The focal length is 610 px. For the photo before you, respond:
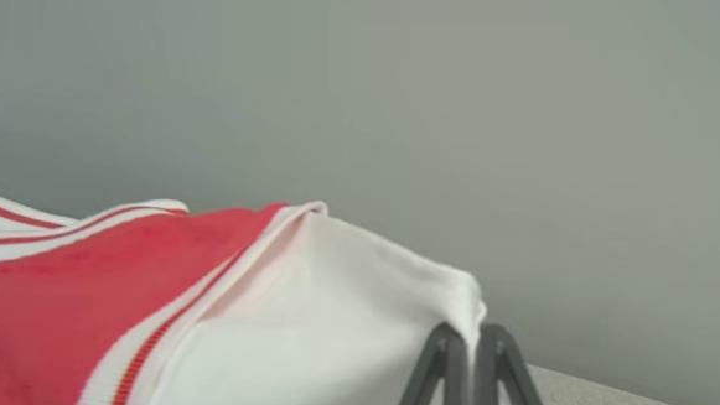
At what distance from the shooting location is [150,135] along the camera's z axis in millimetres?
699

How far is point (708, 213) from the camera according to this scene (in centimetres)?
45.4

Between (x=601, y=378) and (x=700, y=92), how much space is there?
31.6 cm

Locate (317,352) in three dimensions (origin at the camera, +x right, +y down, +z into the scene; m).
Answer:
(-0.009, 0.032, 0.131)

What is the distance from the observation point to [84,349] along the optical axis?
14.9cm

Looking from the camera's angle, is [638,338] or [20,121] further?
[20,121]

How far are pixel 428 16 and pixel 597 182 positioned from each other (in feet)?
0.61

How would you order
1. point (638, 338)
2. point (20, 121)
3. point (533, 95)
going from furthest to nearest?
1. point (20, 121)
2. point (638, 338)
3. point (533, 95)

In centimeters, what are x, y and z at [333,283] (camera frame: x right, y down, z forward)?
(-0.6, 1.9, 14.7)

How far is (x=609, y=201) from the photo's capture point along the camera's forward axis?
0.49m

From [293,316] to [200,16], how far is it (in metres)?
0.49

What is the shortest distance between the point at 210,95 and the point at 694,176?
0.44 m

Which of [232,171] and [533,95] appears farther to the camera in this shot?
[232,171]

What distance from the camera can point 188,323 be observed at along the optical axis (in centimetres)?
14.4

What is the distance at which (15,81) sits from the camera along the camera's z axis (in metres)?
0.75

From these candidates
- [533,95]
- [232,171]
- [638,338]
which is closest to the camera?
[533,95]

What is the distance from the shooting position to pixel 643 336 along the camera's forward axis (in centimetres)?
54.1

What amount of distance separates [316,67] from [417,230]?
0.574 ft

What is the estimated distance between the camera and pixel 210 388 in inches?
5.17

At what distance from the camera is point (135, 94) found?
674mm

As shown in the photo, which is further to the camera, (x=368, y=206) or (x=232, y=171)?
(x=232, y=171)

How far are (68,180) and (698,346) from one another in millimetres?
747

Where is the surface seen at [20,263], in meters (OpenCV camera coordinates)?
(-0.096, 0.018, 0.186)
